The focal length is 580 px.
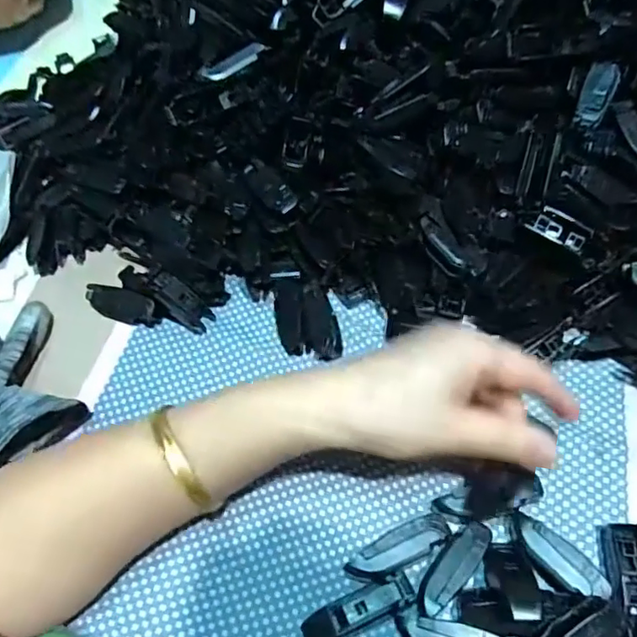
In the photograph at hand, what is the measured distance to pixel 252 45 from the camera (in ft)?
1.308

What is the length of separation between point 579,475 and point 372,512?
113mm

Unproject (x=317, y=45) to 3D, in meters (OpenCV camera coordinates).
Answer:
(0.000, -0.169, 0.380)

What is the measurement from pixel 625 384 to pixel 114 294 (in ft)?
1.062

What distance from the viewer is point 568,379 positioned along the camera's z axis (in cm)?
33.3

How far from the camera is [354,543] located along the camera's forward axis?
29.2cm

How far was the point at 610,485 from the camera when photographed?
11.63 inches

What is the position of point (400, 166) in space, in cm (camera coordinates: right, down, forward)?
(5.0, -9.1, 36.0)

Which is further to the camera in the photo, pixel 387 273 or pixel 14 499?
pixel 387 273

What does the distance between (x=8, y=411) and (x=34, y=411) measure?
0.013 meters

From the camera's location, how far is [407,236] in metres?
0.354

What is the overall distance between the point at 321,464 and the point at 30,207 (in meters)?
0.281

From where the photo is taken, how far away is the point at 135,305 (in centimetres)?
39.0

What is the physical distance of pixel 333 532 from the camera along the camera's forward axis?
296mm

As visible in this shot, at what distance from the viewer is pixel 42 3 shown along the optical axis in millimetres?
583

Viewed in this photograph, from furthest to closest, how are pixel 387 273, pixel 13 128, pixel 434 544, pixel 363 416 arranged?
pixel 13 128, pixel 387 273, pixel 434 544, pixel 363 416

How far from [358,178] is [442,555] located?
223mm

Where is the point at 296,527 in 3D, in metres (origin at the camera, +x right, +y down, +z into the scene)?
(-0.012, 0.111, 0.299)

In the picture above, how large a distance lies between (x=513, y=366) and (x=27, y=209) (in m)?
0.351

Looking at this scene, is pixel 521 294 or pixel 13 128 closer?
pixel 521 294

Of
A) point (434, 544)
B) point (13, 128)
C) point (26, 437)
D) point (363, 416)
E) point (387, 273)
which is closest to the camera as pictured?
point (363, 416)

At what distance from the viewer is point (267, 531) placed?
0.982 feet

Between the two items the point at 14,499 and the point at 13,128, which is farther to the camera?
the point at 13,128
